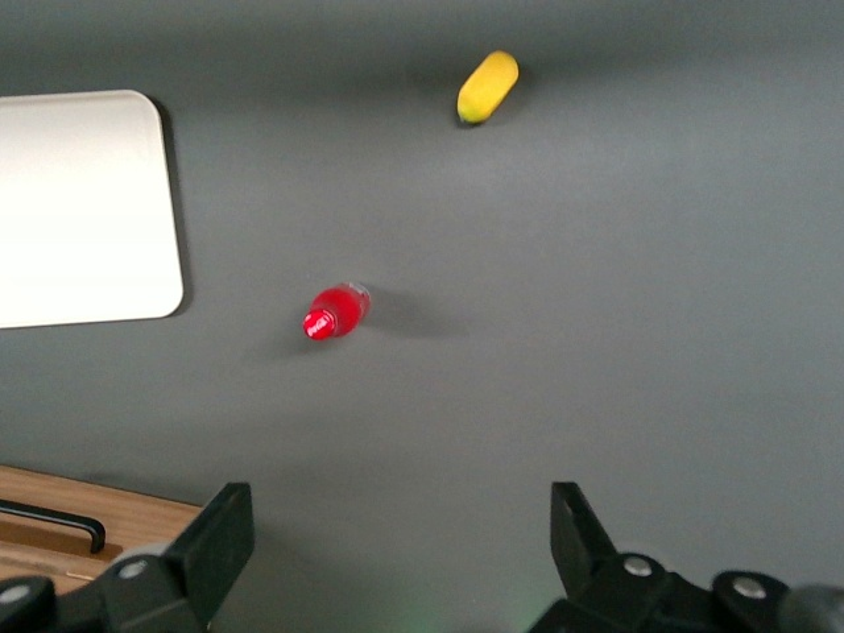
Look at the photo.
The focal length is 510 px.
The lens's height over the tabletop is 63.6 cm.
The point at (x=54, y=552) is 14.1 cm above the tabletop.
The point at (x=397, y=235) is 0.0 cm above the tabletop.
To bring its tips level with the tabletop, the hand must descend 49.0 cm.
